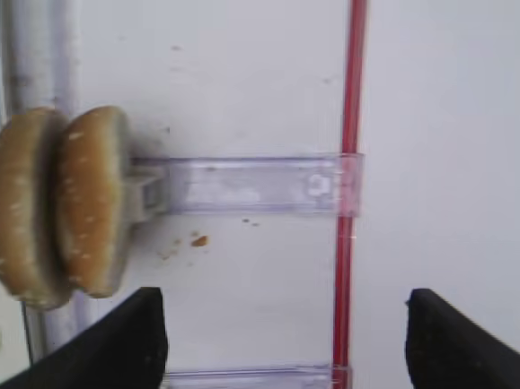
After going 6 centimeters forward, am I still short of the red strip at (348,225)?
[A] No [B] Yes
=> B
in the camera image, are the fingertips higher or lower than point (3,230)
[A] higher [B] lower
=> B
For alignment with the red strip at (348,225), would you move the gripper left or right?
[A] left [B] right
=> B
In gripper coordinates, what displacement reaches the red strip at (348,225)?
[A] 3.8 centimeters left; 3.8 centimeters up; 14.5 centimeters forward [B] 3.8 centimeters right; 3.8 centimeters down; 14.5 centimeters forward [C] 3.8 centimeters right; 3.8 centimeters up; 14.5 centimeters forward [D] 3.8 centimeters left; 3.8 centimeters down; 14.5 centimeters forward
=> B
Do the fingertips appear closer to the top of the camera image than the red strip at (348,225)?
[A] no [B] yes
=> A
